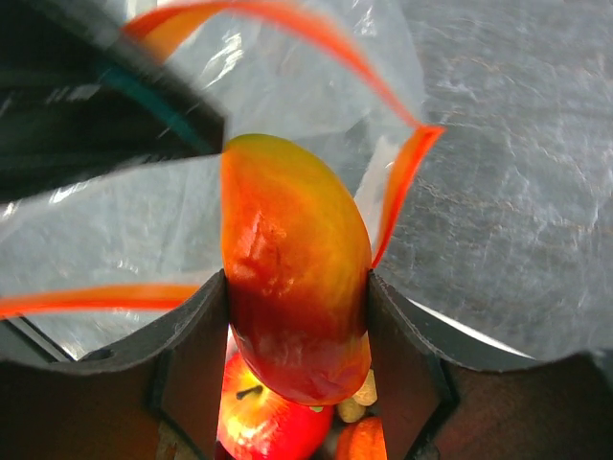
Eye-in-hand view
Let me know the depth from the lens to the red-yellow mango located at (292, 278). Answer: 12.3 cm.
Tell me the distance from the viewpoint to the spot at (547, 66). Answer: 29.9 cm.
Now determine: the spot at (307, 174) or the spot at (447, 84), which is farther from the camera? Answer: The spot at (447, 84).
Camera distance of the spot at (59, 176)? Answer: 9.5 cm.
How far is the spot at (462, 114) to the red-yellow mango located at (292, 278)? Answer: 25.7 cm.
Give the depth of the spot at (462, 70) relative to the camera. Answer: 31.3 cm.
